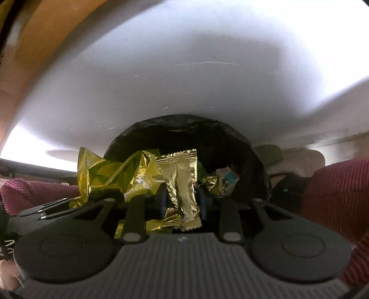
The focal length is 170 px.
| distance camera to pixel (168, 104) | 8.1 in |
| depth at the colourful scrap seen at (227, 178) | 11.9 in |
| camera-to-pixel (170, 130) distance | 9.5 in |
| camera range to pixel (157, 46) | 4.5 in |
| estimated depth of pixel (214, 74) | 6.0 in |
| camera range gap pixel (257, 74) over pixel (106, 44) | 1.8 in |
